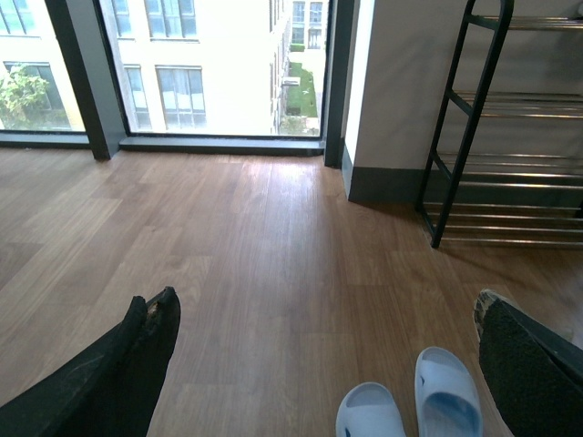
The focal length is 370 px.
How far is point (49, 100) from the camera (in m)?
1.50
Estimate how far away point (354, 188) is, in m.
1.09
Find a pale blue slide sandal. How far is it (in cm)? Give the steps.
Position in the image: (367, 411)
Edges: (339, 409), (397, 409)
Size in the image = 397 − 339 = 58 px
Actual size ≈ 8.5 cm
Depth = focal length × actual size / size in the image = 370 × 8.5 / 58 = 54.2 cm
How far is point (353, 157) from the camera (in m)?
1.04
